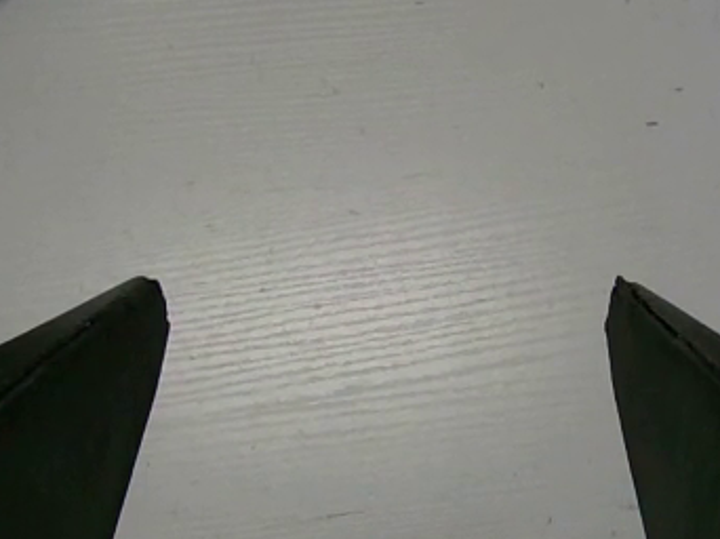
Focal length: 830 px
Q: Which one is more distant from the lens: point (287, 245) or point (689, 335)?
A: Point (287, 245)
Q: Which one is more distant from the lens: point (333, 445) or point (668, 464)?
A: Point (333, 445)
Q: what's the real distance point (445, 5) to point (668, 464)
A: 299 mm
